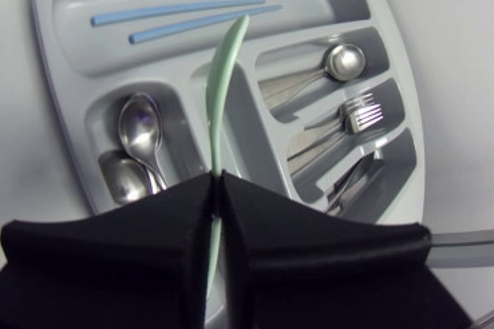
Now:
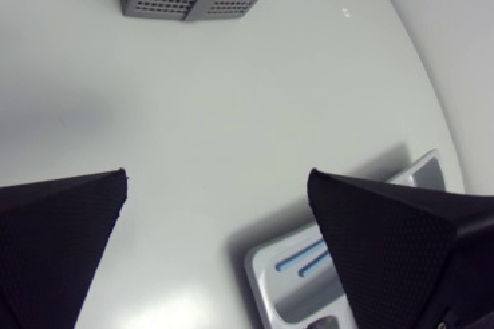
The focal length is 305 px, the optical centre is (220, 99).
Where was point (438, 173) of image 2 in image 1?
out of view
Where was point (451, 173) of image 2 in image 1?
[387, 29]
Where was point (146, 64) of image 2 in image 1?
out of view
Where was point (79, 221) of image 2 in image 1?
on the gripper
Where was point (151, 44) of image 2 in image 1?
out of view
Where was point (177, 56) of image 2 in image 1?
out of view
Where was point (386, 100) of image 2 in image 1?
out of view
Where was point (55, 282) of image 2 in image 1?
on the gripper
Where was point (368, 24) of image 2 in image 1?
out of view
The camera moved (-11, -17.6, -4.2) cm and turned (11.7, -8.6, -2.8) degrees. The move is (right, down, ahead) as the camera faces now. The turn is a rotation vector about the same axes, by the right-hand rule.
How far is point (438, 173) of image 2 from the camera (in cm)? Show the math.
Match in image 1: out of view, so can't triangulate
Depth by eye ~ 37.3 cm
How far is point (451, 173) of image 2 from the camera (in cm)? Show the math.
Match in image 1: (387, 29)
Lens distortion: too large to triangulate
Depth by eye ~ 51.2 cm
